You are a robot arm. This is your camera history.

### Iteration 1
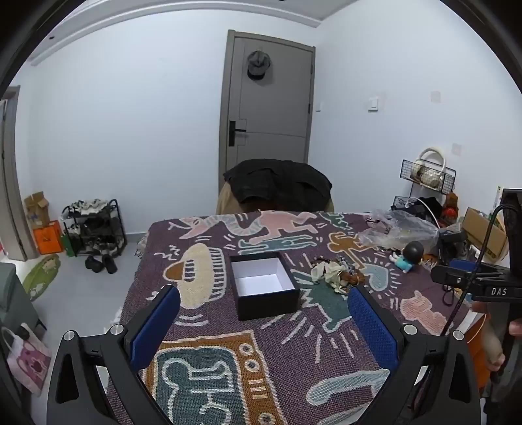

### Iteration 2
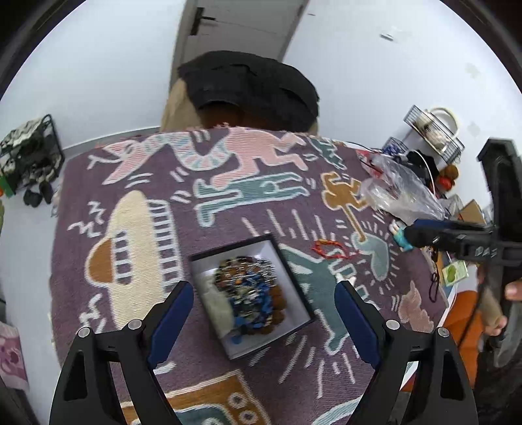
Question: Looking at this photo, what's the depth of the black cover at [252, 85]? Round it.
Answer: Roughly 50 centimetres.

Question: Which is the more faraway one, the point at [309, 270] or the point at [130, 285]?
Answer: The point at [309, 270] is more distant.

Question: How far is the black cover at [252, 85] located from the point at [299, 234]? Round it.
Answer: Just about 49 centimetres.

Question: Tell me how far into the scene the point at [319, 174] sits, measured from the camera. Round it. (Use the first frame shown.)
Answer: Roughly 91 centimetres.

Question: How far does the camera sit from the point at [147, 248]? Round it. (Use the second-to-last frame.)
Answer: I'd say 47 centimetres.

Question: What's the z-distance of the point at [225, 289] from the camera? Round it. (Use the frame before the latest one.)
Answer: Roughly 38 centimetres from the viewpoint.

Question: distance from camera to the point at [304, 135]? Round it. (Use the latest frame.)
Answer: The depth is 50 centimetres.

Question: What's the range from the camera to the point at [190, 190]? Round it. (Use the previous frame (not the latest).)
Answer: I'd say 177 centimetres.

